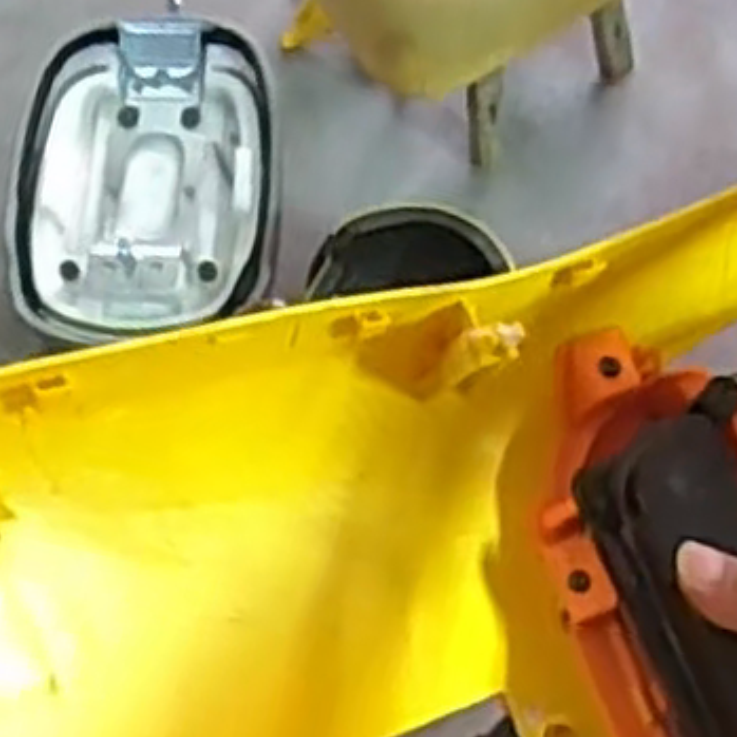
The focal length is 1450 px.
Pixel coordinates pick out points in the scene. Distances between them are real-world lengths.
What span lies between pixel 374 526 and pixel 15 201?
3.625 feet

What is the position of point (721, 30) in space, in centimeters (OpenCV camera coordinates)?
(41.0, -39.3, 164.7)

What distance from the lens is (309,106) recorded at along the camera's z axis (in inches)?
64.95

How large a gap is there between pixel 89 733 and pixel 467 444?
187mm

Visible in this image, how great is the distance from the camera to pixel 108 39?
157.0 cm

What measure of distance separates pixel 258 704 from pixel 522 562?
14.0 cm

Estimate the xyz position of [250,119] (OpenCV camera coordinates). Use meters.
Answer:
(-0.124, -0.261, 1.527)

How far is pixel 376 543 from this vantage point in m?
0.511

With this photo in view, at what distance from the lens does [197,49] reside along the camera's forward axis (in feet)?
5.101

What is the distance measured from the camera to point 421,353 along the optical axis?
20.62 inches

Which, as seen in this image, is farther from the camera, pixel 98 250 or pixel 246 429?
pixel 98 250

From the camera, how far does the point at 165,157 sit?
5.096 feet

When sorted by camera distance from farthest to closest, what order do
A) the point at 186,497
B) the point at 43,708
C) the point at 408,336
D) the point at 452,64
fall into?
the point at 452,64 → the point at 408,336 → the point at 186,497 → the point at 43,708

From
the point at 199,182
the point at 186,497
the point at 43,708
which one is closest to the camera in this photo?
the point at 43,708

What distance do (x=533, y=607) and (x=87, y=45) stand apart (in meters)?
1.164

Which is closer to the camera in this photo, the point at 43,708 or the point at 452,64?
the point at 43,708

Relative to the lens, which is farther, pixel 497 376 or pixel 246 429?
pixel 497 376

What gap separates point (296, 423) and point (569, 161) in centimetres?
115.5

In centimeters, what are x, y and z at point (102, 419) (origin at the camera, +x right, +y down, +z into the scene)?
(-7.5, 1.4, 42.2)

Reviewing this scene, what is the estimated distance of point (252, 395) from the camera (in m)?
0.458

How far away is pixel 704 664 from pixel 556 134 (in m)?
1.123

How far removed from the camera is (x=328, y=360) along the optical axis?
486 millimetres

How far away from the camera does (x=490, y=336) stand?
1.577 ft
